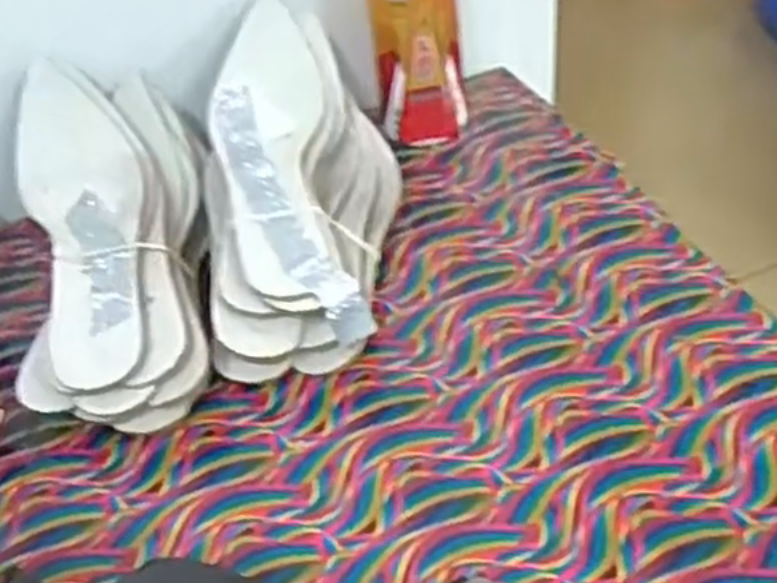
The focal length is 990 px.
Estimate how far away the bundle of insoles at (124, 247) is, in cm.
64.5
